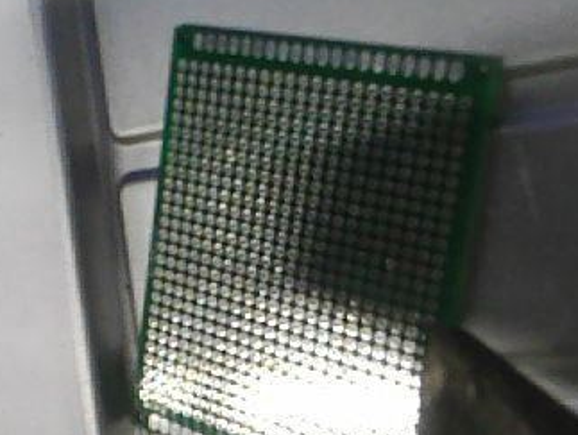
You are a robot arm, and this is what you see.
What's the distance to the spot at (110,221) from the camera position?
Answer: 7 in
Compute the depth of the spot at (2,416) in camera coordinates.
Answer: 8 in
So how far away from us is the spot at (206,122) in this picture?
Answer: 6 in
Looking from the camera, how much further away is the spot at (22,285) than the spot at (571,280)?
Answer: 2 in
I'd like to know which is nearer the camera: the spot at (104,380) or the spot at (503,127).
Answer: The spot at (503,127)
What distance is there between the spot at (22,285) and the spot at (571,280)?
Answer: 5 in
